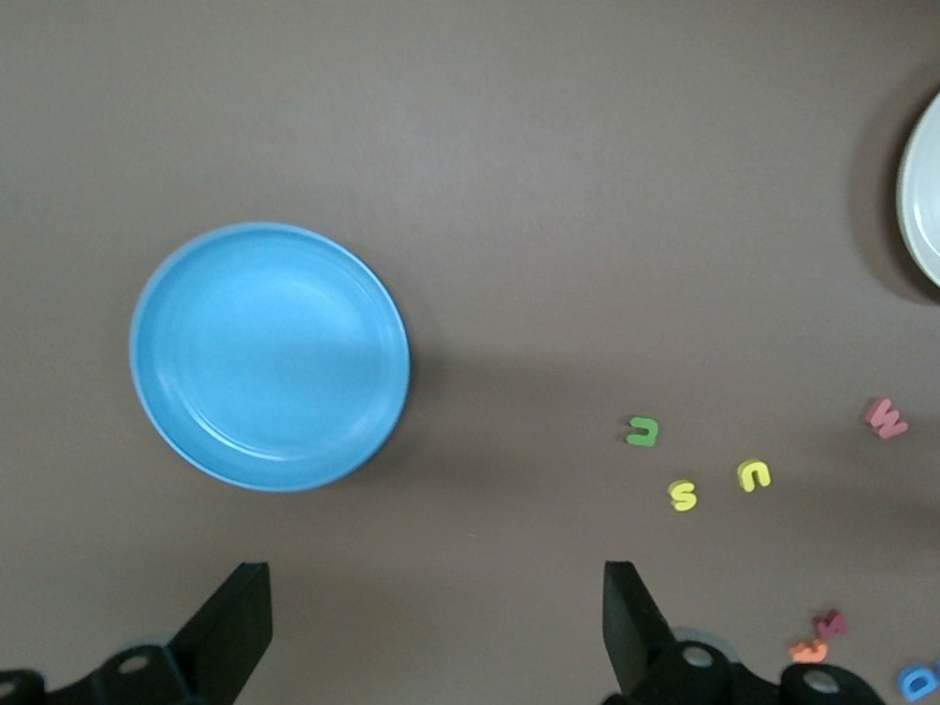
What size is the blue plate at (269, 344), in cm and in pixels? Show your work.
Actual size ≈ 19.8 cm
Edges: (131, 357), (407, 357)
Apparent size = 407 - 131 = 276 px
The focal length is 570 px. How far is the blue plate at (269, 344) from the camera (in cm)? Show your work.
Distance = focal length * actual size / apparent size = 570 * 19.8 / 276 = 40.9 cm
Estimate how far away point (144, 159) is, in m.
0.408
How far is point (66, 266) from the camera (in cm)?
41.7
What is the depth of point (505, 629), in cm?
49.4
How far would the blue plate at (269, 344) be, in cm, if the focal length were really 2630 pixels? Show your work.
Distance = focal length * actual size / apparent size = 2630 * 19.8 / 276 = 188.7 cm
